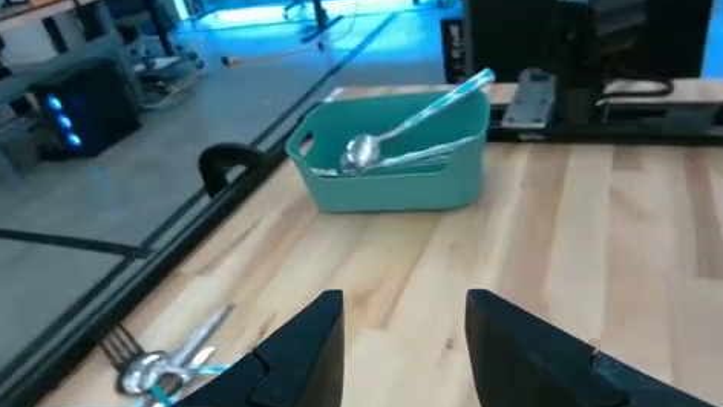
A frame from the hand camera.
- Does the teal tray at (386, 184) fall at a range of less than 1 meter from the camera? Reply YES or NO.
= YES
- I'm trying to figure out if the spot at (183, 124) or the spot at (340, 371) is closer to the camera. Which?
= spot at (340, 371)
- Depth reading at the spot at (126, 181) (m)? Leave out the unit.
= 2.69
